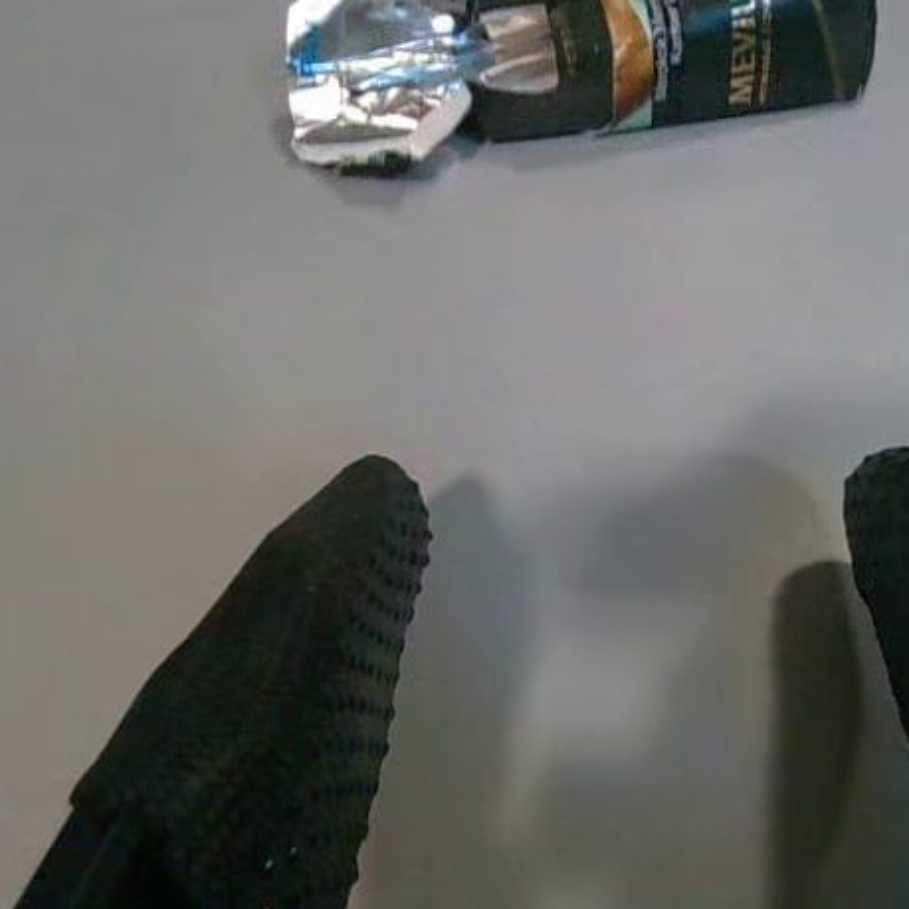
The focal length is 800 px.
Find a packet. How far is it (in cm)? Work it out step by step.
Position in the image: (579, 48)
Edges: (286, 65), (872, 65)
Span in pixels = 872 - 286 = 586 px
True span: about 12.7 cm
Distance from the camera = focal length * true span / span in pixels = 800 * 12.7 / 586 = 17.3 cm
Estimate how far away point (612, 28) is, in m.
0.159
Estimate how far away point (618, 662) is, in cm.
10.5
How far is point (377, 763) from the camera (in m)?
0.079
